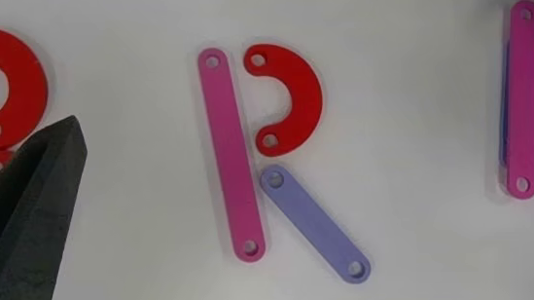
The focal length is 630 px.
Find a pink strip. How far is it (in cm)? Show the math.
Location: (211, 61)
Edge pixels: (210, 48), (253, 261)
Size in pixels = sqrt((253 - 210)^2 + (261 - 48)^2) = 217 px
Actual size: about 13.0 cm
Distance = focal length * actual size / size in pixels = 630 * 13.0 / 217 = 37.7 cm
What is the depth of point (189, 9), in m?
0.386
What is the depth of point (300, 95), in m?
0.383
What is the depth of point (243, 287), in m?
0.364
